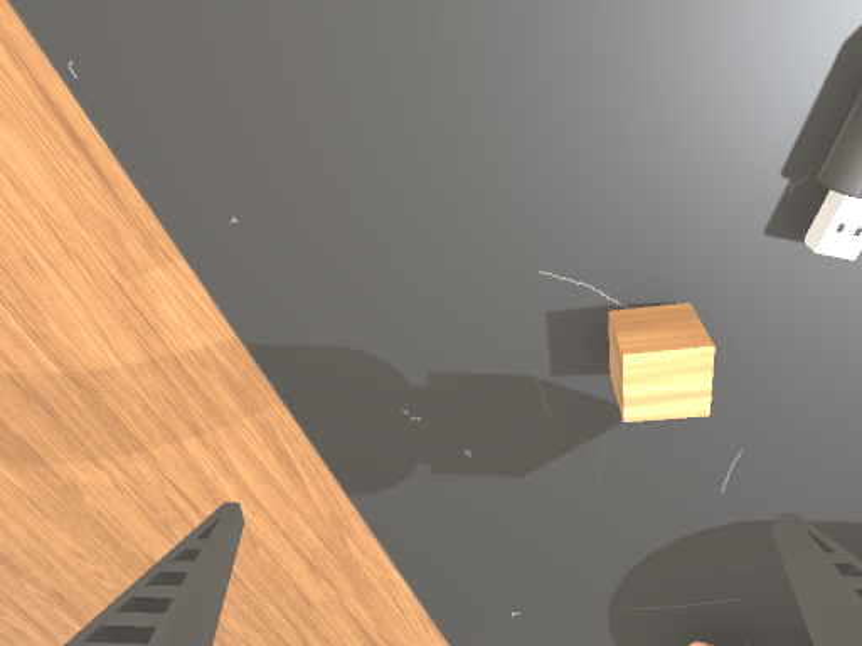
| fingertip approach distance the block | 0.019m. |
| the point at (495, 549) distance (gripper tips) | 0.066m. |
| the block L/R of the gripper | Right. |
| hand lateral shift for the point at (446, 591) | Left: 0.011m. |
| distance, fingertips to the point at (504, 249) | 0.056m. |
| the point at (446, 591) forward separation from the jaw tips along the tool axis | 0.036m. |
